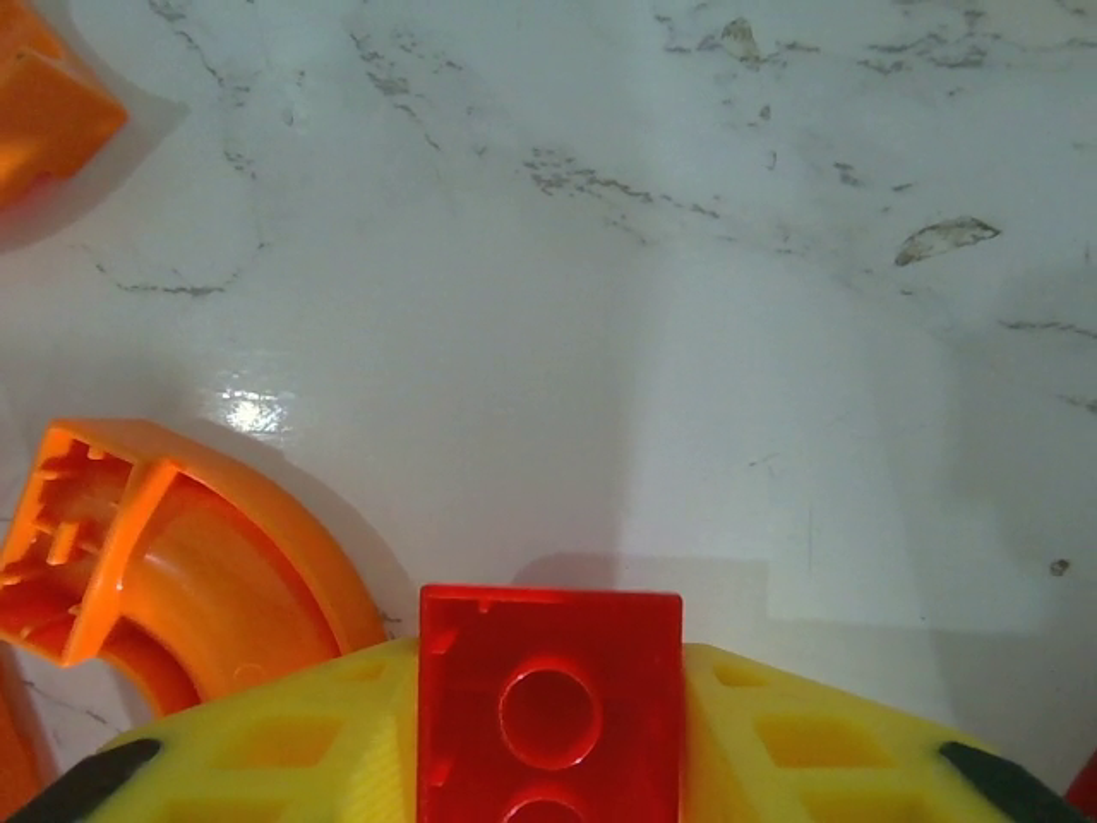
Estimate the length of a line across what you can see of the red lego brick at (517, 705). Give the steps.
Physical span ≈ 3.2 cm
Edges: (418, 704), (682, 707)
Span in pixels = √((682 - 418)² + (707 - 704)²) = 264 px
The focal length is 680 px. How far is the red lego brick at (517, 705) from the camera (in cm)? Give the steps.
Depth = focal length × physical span / span in pixels = 680 × 3.2 / 264 = 8.2 cm
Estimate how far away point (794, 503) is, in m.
0.100
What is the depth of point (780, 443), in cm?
10.0
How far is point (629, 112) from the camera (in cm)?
10.3
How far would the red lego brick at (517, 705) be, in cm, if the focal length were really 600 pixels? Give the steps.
Depth = focal length × physical span / span in pixels = 600 × 3.2 / 264 = 7.3 cm
